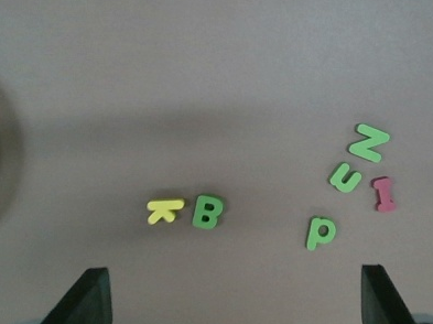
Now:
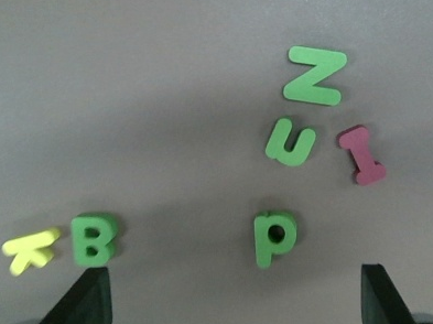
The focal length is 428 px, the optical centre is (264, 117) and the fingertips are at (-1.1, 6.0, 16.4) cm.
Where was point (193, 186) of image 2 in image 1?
[278, 191]
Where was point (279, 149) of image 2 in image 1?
[338, 180]
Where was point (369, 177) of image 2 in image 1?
[385, 208]
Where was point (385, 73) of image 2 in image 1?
[408, 150]
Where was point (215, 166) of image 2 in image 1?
[296, 182]
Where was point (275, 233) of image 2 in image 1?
[322, 230]
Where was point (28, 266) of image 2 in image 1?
[160, 219]
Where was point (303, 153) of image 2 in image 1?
[351, 186]
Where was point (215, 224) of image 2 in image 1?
[286, 217]
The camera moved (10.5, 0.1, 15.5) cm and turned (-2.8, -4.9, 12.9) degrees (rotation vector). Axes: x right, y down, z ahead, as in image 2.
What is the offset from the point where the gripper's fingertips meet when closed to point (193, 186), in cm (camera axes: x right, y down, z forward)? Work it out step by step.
In image 1: (278, 191)
Lens distortion: small
Without the rotation = (278, 191) rotated by (2.8, 4.9, -12.9) degrees = (328, 161)
Parallax in x = 328 - 193 = 135 px
Pixels from centre = 328 - 264 = 64 px
Depth = (focal length × move right - pixels from centre × move ahead) / parallax = (428 × 10.5 - 64 × 15.5) / 135 = (4494 - 992) / 135 = 3502 / 135 = 25.9 cm
Right of the camera = (x - centre x) × depth / focal length = (193 - 264) × 25.9 / 428 = -4.3 cm
Down from the camera = (y - centre y) × depth / focal length = (186 - 117) × 25.9 / 428 = 4.2 cm
Offset = (right, down, depth) - fingertips = (-4.3, 4.2, 25.9) - (-1.1, 6.0, 16.4) = (-3.2, -1.8, 9.5) cm
Between the fingers? no
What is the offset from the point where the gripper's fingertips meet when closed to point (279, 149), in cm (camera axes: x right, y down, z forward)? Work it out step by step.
In image 1: (338, 180)
Lens distortion: small
Without the rotation = (338, 180) rotated by (2.8, 4.9, -12.9) degrees = (386, 137)
Parallax in x = 386 - 279 = 107 px
Pixels from centre = 386 - 264 = 122 px
Depth = (focal length × move right - pixels from centre × move ahead) / parallax = (428 × 10.5 - 122 × 15.5) / 107 = (4494 - 1891) / 107 = 2603 / 107 = 24.3 cm
Right of the camera = (x - centre x) × depth / focal length = (279 - 264) × 24.3 / 428 = 0.9 cm
Down from the camera = (y - centre y) × depth / focal length = (149 - 117) × 24.3 / 428 = 1.8 cm
Offset = (right, down, depth) - fingertips = (0.9, 1.8, 24.3) - (-1.1, 6.0, 16.4) = (2.0, -4.2, 7.9) cm
Between the fingers? no
